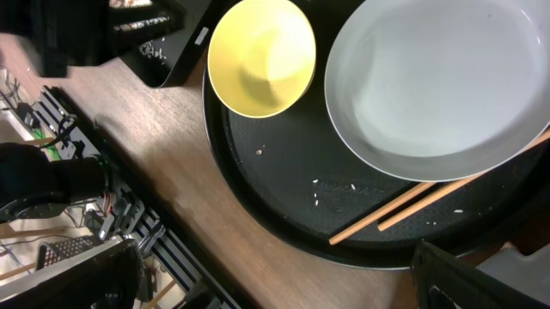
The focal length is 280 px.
Operator: Please state the horizontal and vertical adjustment that aligns the gripper's axis with the yellow bowl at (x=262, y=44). Give it in inches. Positive means left and up.
Robot: 0.5, 2.1
Operator: Going 4 inches along the direction the fingers point: short of the dark round tray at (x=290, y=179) still? Return a boolean.
Robot: true
Operator: how much to nudge the hand left or right for the dark round tray
Give it in inches. Positive means left.
Robot: -0.8
Operator: Does the TCP fall short of the yellow bowl after 6.3 inches along its heading? Return a boolean.
Robot: true
